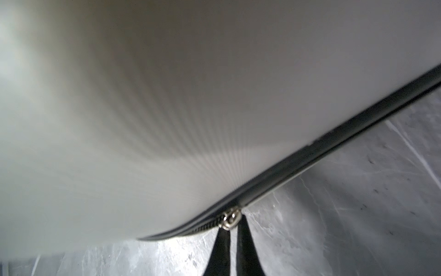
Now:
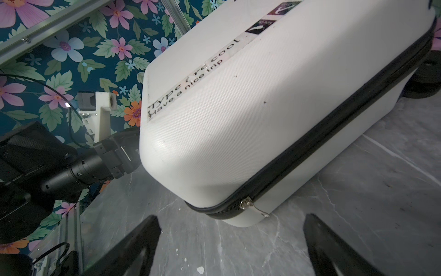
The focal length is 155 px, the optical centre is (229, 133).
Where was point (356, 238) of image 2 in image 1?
[315, 212]
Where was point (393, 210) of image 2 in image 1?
[366, 190]
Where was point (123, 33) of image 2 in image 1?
out of view
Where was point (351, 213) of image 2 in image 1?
[318, 184]
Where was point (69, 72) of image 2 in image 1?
out of view
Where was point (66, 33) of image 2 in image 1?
out of view
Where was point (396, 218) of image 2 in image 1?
[366, 198]
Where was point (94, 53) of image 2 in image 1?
out of view
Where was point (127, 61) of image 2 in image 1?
out of view
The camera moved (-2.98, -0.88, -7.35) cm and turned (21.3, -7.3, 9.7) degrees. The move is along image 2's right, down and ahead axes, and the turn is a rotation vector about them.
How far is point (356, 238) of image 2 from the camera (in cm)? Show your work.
Same point in image 1: (315, 212)
Lens distortion: small, but non-square pixels can throw off triangulation
Estimated depth ≈ 18.6 cm
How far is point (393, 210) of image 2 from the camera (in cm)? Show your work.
Same point in image 1: (366, 190)
Lens distortion: small
Without the rotation = (366, 190) rotated by (-21.3, 7.3, -9.7) degrees = (464, 248)
Shift in x = 464 - 393 = 71 px
Pixels from centre = 464 - 229 = 235 px
Depth = (focal length × move right - pixels from centre × move ahead) / shift = (155 × (-2.98) - 235 × (-7.35)) / 71 = (-461.9 - (-1727.25)) / 71 = 1265.35 / 71 = 17.8 cm
